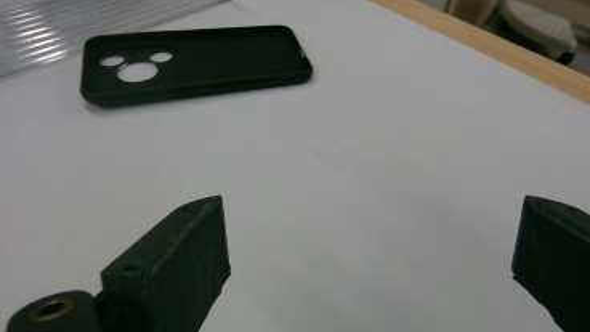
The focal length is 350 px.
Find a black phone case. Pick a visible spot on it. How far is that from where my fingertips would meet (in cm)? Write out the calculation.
Where the fingertips would meet: pixel (366, 210), depth ≈ 11.2 cm
Black phone case: pixel (225, 60), depth ≈ 29.0 cm
Forward = object depth - fingertip depth = 29.0 - 11.2 = 17.8 cm
Right of the fingertips ≈ -10.4 cm
Down from the fingertips ≈ -11.5 cm
Total distance = √(forward² + right² + down²) = √(17.8² + (-10.4)² + (-11.5)²) = 23.6 cm
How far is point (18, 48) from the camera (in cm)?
27.1
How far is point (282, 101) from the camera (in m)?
0.266
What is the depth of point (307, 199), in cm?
21.2
